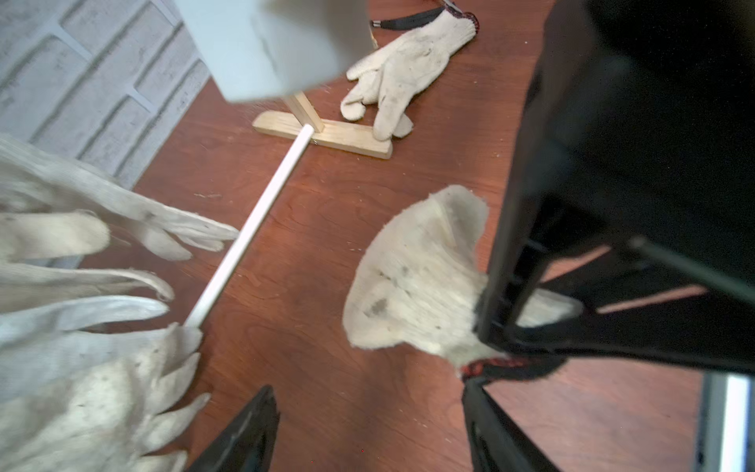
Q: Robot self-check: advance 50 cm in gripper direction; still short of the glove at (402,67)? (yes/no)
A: No.
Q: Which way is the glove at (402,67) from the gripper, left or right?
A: Right.
